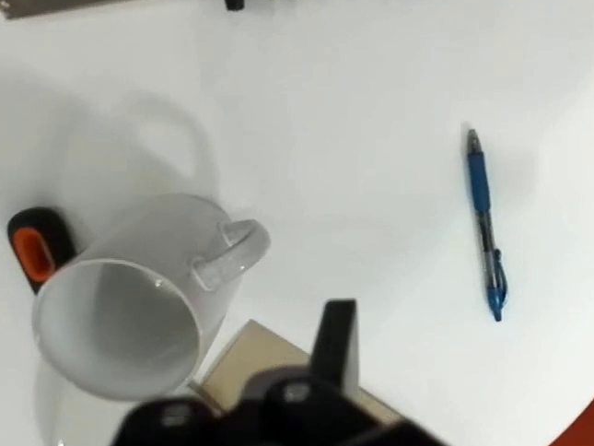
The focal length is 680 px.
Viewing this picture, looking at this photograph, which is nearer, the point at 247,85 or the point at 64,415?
the point at 247,85

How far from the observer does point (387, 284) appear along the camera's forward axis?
0.481m

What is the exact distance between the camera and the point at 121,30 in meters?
0.435

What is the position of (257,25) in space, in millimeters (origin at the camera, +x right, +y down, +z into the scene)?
(-22, -120, 425)

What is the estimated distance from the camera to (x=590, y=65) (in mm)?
411

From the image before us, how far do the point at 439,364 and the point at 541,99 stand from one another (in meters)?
0.209

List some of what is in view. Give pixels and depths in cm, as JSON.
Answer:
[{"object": "pen", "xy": [485, 223], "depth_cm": 45.1}]

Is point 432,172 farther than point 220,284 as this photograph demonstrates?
Yes

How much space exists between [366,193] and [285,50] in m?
0.105

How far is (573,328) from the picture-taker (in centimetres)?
47.8

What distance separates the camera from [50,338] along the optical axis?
387mm

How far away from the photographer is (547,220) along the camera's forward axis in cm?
45.1

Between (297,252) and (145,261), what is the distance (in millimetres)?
136

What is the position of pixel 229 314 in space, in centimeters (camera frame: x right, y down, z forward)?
(-4.7, 6.7, 50.4)

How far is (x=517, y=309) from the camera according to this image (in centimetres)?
47.7

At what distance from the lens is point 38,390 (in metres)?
0.546

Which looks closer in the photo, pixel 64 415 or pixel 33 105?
pixel 33 105

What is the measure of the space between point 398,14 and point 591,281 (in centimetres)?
23.3
